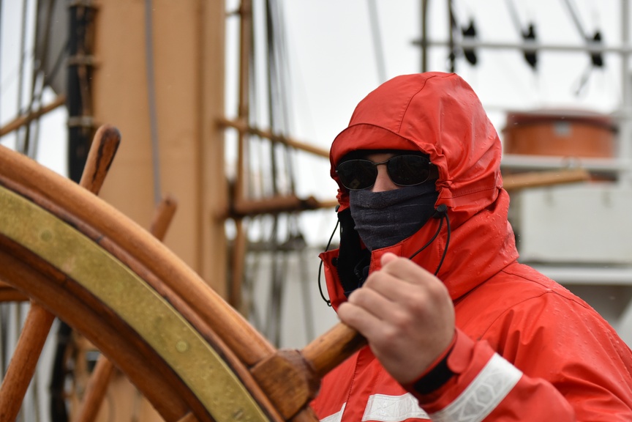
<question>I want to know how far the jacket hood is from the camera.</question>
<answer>169 cm, roughly.</answer>
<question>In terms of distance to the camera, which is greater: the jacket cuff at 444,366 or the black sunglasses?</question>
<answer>The black sunglasses is farther.</answer>
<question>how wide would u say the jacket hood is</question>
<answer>That'd be about 23 cm.</answer>
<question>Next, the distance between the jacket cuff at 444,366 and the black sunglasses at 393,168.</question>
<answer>The distance is about 45 cm.</answer>
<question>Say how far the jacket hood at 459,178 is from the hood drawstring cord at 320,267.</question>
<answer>Straight line: 27 cm.</answer>
